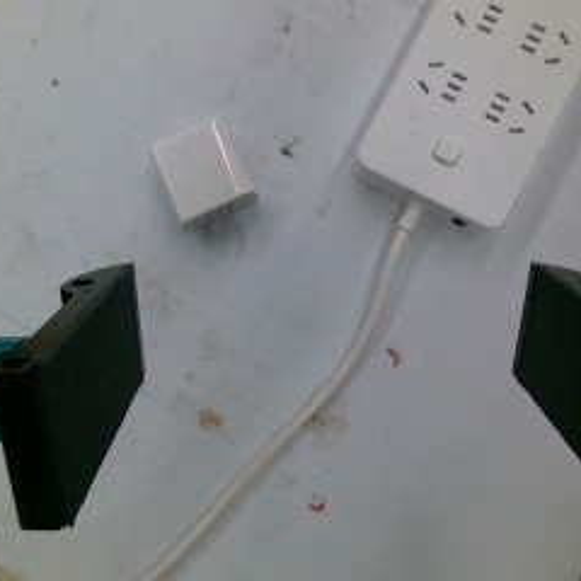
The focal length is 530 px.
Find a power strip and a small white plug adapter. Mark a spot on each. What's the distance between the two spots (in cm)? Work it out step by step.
Power strip: at (499, 54), depth ≈ 27.9 cm
Small white plug adapter: at (209, 190), depth ≈ 28.9 cm
Difference across the image ≈ 17.2 cm
Depth difference = 28.9 - 27.9 = 1.0 cm
Total distance = √(difference across the image² + depth difference²) = √(17.2² + 1.0²) = 17.2 cm
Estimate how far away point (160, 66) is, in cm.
32.5
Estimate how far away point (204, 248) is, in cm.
31.6
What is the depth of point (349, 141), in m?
0.312
